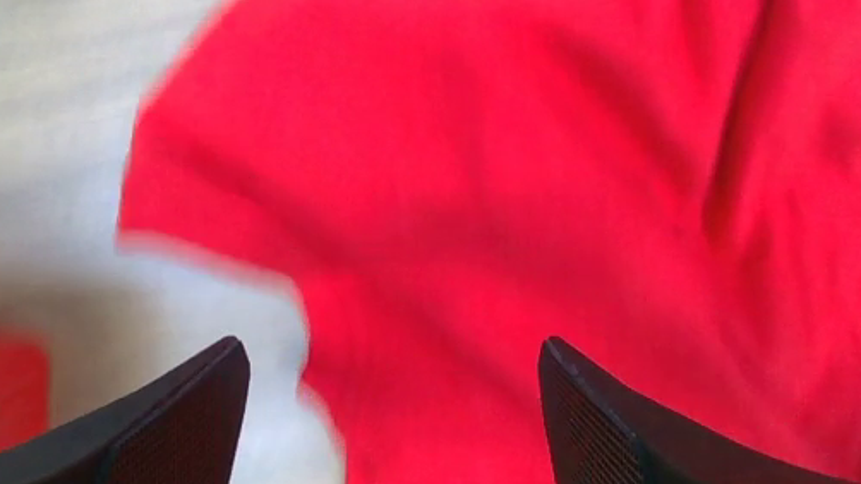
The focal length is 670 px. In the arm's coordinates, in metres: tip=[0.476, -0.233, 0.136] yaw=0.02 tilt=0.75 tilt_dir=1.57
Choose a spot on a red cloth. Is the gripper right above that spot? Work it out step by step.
Red cloth: at (625, 105)
Going straight down, the gripper lands at: (396, 282)
Gap right in the image ≈ 0.084 m
Gap up in the image ≈ 0.065 m
Image right, in the arm's axes = (cos(yaw), sin(yaw)) = (cos(0.02), sin(0.02)) = (1.000, 0.020)
Image up, in the arm's axes = (-sin(yaw), cos(yaw)) = (-0.020, 1.000)
Move = gap right * image right + gap up * image up = 0.084 * (1.000, 0.020) + 0.065 * (-0.020, 1.000) = (0.083, 0.067) m
Target = tip + move = (0.476, -0.233) + (0.083, 0.067) = (0.559, -0.166) m
Length of the move = sqrt(0.083^2 + 0.067^2) = 0.107 m
Lined up (within 0.02 m)? 0.107 >= 0.02, so no
